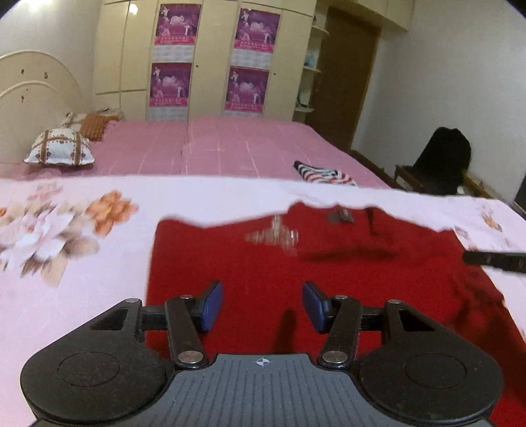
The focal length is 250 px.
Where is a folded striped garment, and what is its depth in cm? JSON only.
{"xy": [324, 174], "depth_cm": 101.6}
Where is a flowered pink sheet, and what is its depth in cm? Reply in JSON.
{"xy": [82, 263], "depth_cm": 19.0}
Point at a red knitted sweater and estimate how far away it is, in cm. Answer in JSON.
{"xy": [329, 279], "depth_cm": 21.4}
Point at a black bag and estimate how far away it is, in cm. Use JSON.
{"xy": [441, 161], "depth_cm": 189.7}
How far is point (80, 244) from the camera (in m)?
0.21
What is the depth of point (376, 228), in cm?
29.9
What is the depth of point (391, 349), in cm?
6.1
